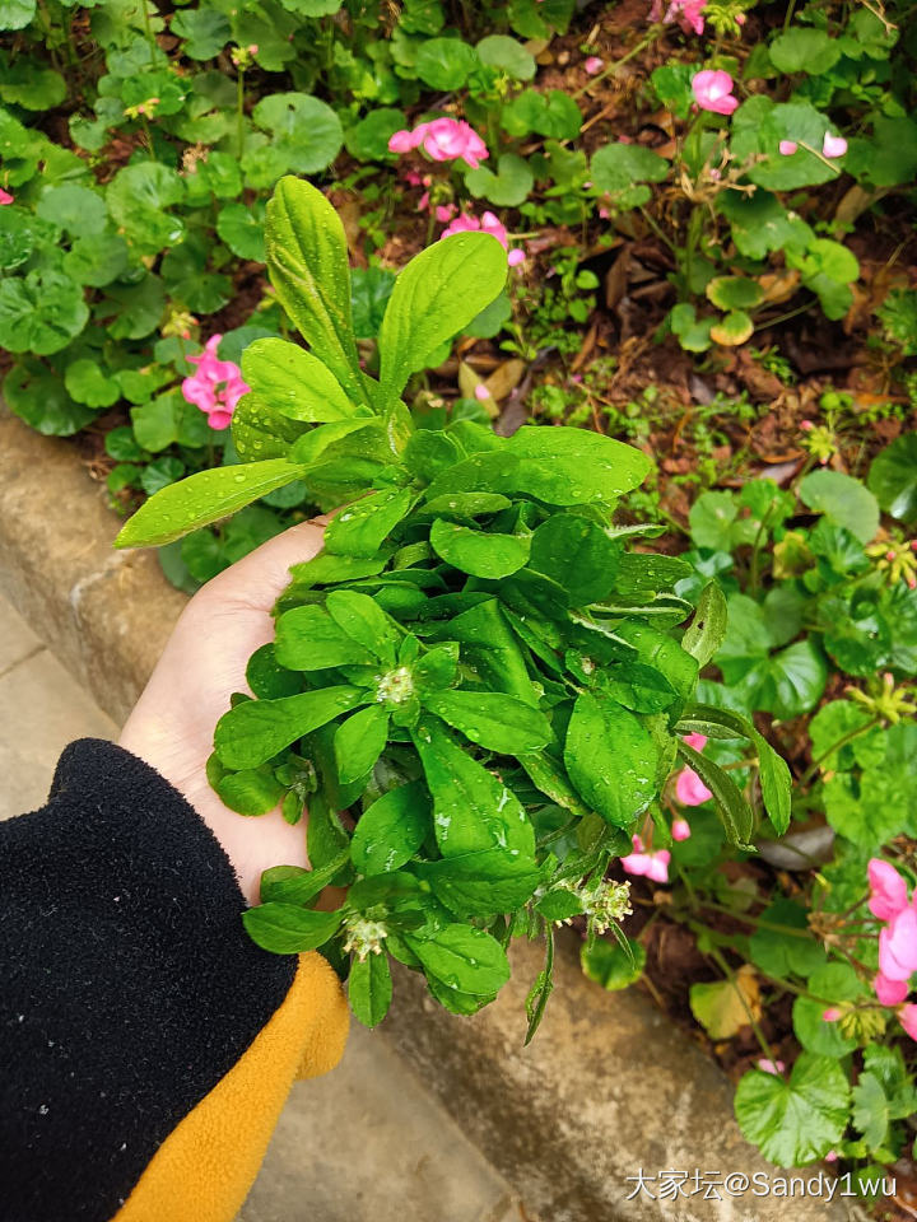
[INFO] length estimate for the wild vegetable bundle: 245 millimeters.
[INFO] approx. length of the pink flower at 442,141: 45 millimeters.
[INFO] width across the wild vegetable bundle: 143 millimeters.
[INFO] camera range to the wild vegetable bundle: 378 millimeters.
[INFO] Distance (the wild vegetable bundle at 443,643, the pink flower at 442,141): 362 millimeters.
